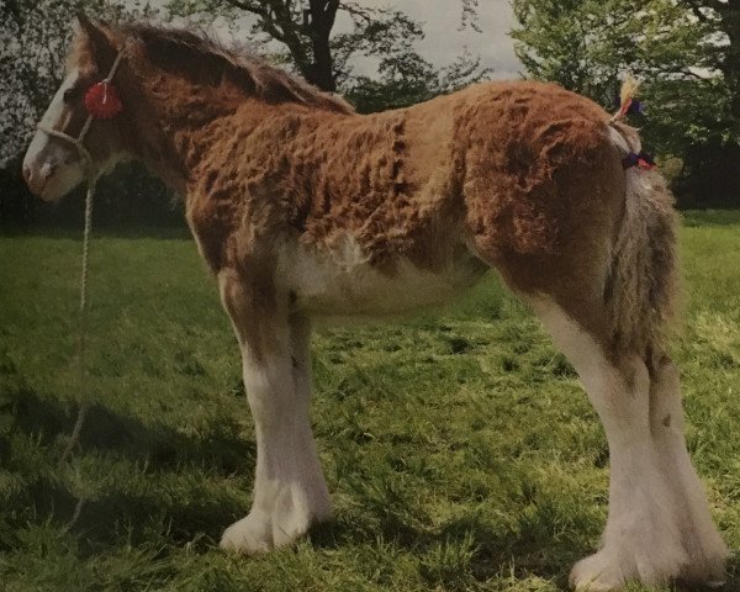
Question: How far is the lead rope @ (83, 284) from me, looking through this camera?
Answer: approx. 4.39m

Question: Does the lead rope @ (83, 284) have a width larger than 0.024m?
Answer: no

